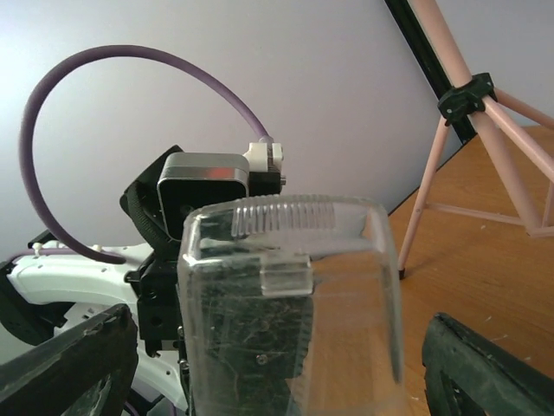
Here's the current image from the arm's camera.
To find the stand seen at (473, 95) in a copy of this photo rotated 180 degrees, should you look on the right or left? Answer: left
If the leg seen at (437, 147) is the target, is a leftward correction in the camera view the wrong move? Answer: yes
